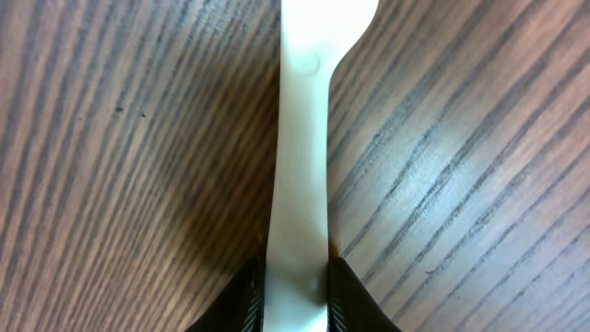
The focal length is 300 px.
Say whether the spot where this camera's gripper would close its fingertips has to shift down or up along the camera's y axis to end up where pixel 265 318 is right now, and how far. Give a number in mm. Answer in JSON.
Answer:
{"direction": "down", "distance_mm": 18}

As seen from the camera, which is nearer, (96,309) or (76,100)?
(76,100)

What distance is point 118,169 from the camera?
8.5cm

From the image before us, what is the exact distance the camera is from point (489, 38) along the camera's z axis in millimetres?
74

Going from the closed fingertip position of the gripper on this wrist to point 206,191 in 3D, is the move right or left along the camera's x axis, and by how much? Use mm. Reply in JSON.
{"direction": "left", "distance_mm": 25}

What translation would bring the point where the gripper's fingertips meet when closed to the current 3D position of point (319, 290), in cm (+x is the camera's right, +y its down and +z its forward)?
(0.9, 0.5, 0.0)

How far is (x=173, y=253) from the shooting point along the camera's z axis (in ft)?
0.311

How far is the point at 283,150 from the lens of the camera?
0.268 ft

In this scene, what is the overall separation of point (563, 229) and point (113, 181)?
0.137 m

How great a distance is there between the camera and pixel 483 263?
3.81 inches

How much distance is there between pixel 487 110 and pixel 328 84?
0.044 m

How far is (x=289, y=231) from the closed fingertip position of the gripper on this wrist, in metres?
0.016

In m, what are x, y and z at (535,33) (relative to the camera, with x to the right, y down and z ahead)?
(0.060, -0.032, 0.073)

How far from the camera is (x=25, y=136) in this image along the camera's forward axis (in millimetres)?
81

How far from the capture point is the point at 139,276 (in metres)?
0.098

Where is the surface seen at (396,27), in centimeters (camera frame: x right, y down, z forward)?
(2.6, -3.4, 7.3)

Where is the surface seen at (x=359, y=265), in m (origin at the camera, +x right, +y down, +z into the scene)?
(0.022, 0.033, 0.097)

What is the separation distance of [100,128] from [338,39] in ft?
0.220

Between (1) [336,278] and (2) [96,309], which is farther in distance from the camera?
(2) [96,309]

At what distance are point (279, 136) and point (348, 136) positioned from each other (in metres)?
0.019

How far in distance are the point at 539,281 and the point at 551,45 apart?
76mm

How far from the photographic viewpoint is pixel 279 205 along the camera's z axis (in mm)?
87

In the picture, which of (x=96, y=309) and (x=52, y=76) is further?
(x=96, y=309)

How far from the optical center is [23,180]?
0.086 meters
